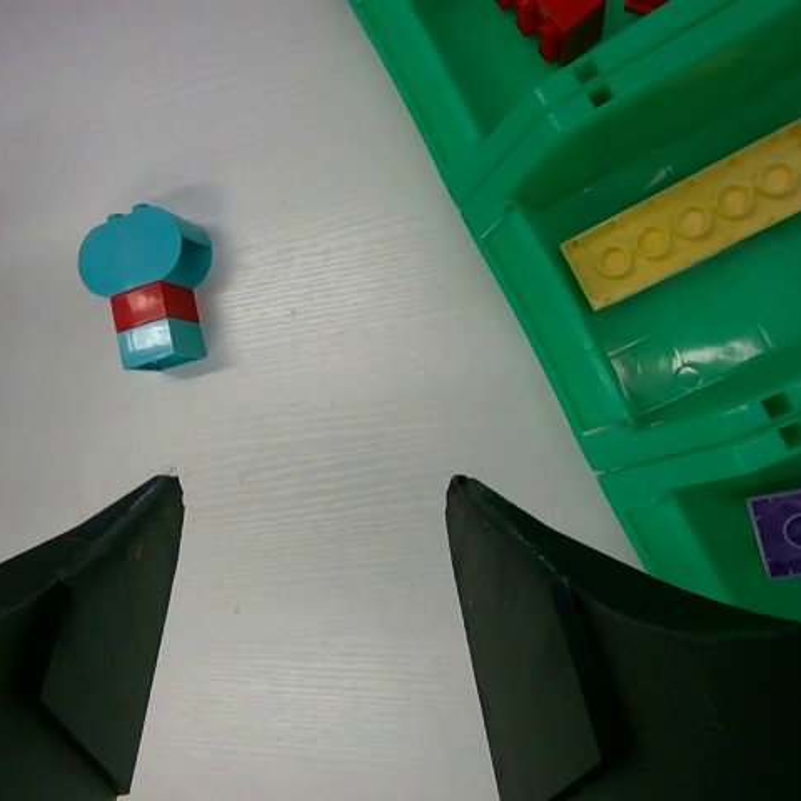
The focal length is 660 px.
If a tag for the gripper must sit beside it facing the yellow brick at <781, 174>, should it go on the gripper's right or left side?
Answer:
right
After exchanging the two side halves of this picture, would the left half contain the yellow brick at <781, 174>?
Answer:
yes
